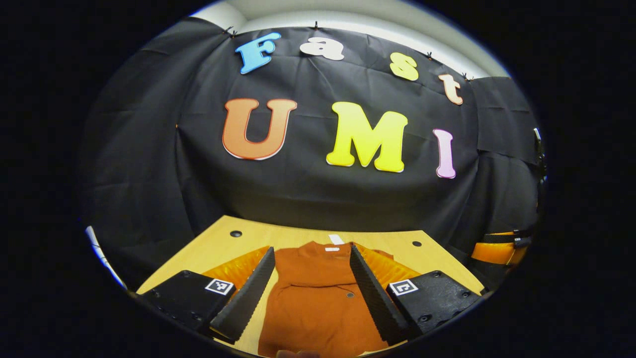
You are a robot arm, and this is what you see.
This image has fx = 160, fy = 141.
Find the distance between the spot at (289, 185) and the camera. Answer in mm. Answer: 631
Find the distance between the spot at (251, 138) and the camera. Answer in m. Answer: 0.579
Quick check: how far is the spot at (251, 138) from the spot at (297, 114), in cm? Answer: 21.3
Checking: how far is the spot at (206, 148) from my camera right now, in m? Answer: 0.560
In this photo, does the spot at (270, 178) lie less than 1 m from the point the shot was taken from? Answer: Yes.
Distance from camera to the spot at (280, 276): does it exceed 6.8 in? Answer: Yes.
